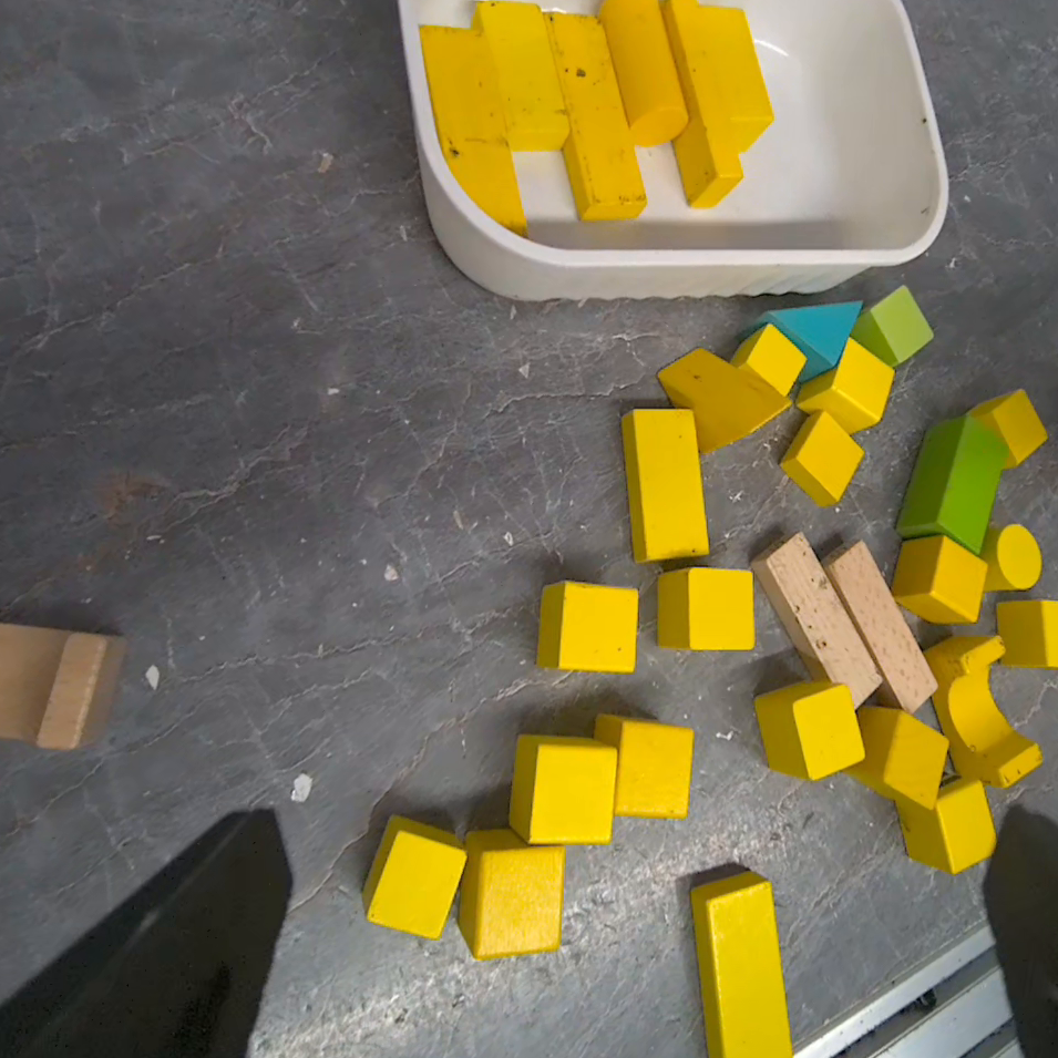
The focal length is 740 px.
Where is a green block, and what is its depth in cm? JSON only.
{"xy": [963, 460], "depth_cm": 36.6}
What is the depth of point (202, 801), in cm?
24.0
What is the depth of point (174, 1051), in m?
0.078
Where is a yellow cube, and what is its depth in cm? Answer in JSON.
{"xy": [415, 870], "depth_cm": 23.8}
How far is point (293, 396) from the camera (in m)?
0.277
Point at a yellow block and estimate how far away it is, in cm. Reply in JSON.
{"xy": [733, 907], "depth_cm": 28.7}
